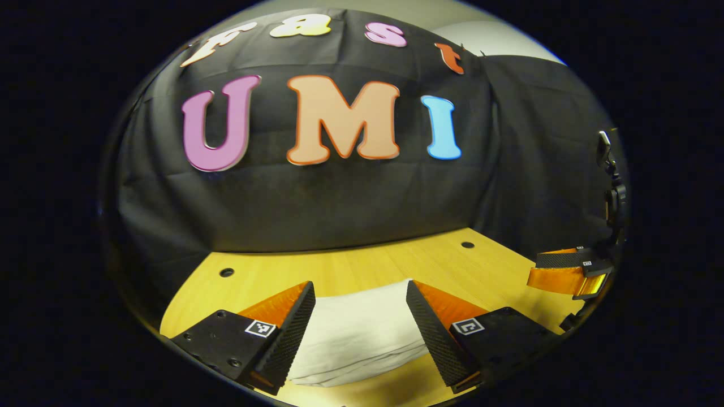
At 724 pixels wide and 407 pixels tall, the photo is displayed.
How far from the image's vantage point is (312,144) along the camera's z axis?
441 mm

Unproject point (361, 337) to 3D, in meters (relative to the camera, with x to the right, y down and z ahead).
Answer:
(0.000, 0.264, 0.244)

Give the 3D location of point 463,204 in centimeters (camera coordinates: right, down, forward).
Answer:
(42.3, -1.3, 66.9)

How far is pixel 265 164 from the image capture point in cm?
42.6

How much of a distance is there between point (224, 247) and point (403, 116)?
2.525ft

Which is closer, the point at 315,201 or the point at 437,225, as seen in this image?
the point at 315,201

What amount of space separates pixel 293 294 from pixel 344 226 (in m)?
0.438

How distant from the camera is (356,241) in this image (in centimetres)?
58.6

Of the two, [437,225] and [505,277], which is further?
[437,225]

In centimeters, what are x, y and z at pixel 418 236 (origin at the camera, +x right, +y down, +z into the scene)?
(22.1, 12.5, 66.8)

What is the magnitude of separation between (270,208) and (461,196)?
0.689 m

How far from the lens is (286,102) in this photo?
1.231 ft

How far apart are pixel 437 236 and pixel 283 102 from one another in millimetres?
779

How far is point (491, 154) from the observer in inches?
25.42

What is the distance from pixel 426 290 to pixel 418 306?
1.8 centimetres

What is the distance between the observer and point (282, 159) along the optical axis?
1.426ft

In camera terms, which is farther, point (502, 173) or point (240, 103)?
point (502, 173)

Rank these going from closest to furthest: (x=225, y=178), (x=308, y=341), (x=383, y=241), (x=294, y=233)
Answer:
1. (x=308, y=341)
2. (x=225, y=178)
3. (x=294, y=233)
4. (x=383, y=241)

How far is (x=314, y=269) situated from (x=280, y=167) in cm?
34.6

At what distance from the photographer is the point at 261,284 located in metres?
0.390

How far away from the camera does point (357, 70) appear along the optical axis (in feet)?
1.312

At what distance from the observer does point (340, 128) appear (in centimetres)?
44.4

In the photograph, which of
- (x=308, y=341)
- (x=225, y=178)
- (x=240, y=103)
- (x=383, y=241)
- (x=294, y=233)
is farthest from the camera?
(x=383, y=241)
